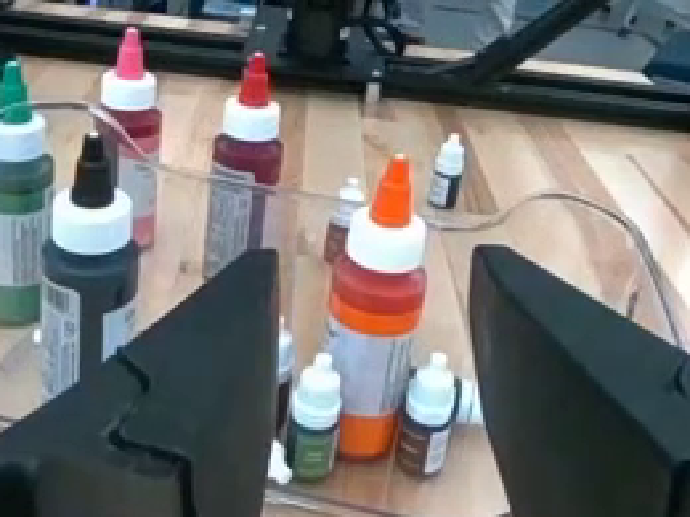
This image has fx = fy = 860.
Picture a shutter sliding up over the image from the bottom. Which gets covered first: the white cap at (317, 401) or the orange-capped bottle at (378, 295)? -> The white cap.
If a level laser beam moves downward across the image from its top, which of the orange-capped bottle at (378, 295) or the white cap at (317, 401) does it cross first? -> The orange-capped bottle.
